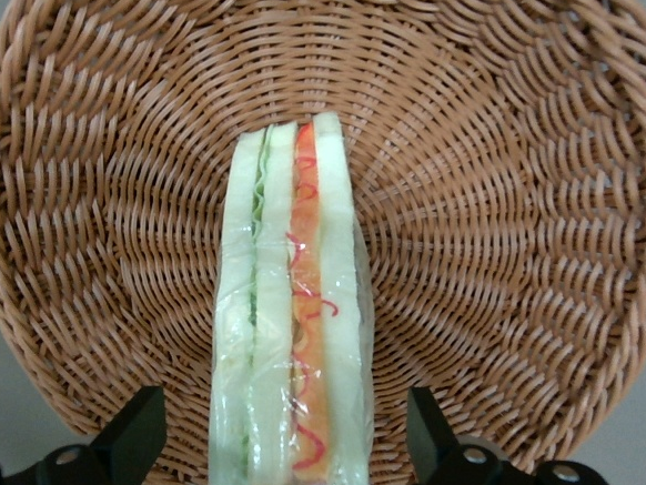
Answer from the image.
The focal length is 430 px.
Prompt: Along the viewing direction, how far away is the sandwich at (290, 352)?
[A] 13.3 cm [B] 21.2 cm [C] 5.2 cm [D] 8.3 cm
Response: [A] 13.3 cm

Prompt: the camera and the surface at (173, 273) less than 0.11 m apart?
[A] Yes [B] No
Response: [B] No

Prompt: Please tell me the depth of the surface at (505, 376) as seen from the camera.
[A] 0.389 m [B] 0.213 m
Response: [B] 0.213 m

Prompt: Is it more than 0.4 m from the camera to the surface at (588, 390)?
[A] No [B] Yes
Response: [A] No

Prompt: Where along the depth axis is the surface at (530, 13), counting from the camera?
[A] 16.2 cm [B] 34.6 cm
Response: [A] 16.2 cm

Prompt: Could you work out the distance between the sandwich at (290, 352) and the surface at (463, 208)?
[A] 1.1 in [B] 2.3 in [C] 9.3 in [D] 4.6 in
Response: [D] 4.6 in

